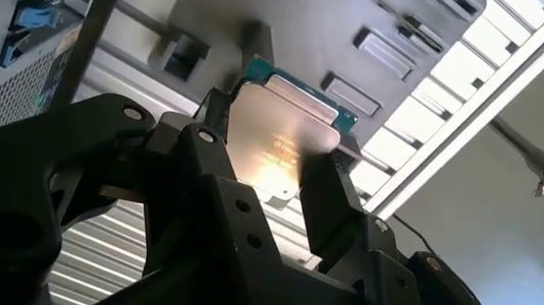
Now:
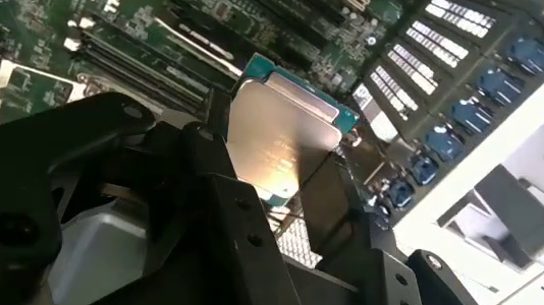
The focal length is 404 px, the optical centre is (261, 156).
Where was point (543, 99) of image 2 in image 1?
out of view
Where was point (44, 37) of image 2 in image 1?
out of view
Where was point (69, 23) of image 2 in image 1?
out of view
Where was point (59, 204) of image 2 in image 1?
on the gripper
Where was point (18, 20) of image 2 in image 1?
out of view
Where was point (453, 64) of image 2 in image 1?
out of view
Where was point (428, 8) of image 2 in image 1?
out of view
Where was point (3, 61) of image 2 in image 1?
out of view
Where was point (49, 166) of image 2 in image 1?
on the gripper
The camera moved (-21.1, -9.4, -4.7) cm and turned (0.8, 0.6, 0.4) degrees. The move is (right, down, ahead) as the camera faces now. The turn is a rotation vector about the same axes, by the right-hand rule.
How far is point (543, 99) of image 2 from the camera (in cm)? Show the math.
In image 1: out of view, so can't triangulate
Depth ≈ 18.2 cm
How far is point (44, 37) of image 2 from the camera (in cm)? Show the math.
In image 1: out of view, so can't triangulate
Depth ≈ 30.8 cm
